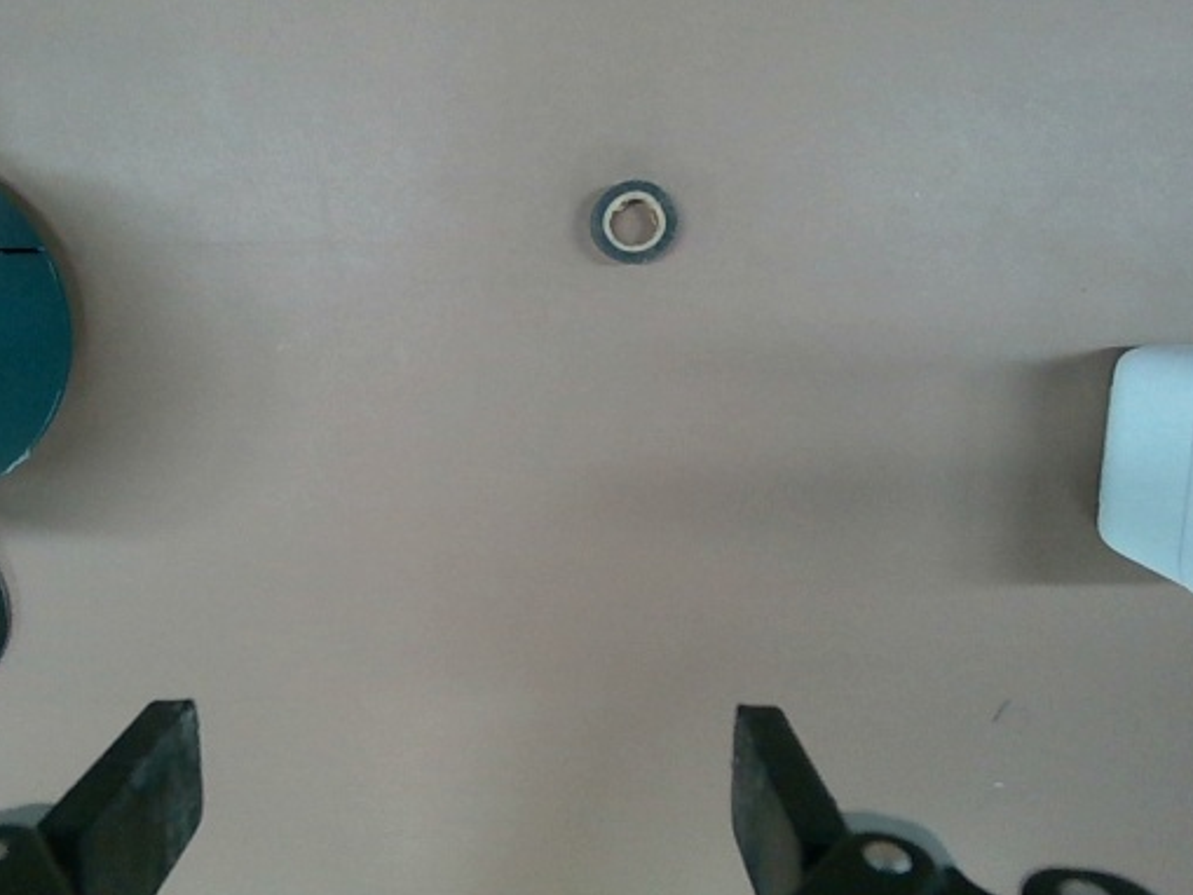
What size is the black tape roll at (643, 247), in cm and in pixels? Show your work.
Actual size ≈ 5.6 cm
Edges: (591, 222), (678, 222)
Apparent size = 678 − 591 = 87 px
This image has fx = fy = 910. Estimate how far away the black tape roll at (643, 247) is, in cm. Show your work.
Distance from the camera = focal length × actual size / apparent size = 910 × 5.6 / 87 = 58.6 cm
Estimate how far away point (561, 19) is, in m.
0.570
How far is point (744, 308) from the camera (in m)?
0.601
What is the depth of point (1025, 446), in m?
0.618
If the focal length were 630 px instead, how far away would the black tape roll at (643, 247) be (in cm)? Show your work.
Distance from the camera = focal length × actual size / apparent size = 630 × 5.6 / 87 = 40.6 cm
